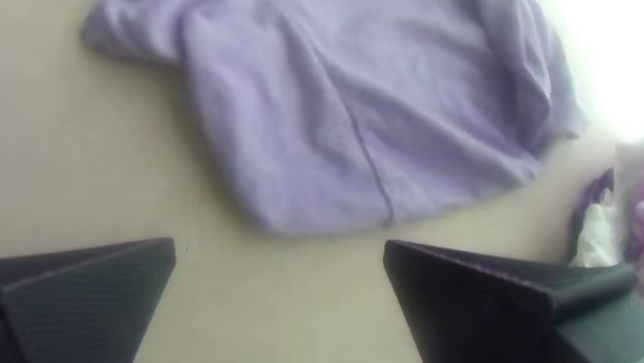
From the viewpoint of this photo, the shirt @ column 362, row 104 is 0.190m away.
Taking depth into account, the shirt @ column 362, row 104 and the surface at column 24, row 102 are 0.205m apart.
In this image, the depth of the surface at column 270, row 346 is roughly 0.182m.
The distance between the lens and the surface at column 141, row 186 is 0.163m.
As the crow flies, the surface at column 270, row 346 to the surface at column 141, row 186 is 0.117m.
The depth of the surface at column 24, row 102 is 0.139m.
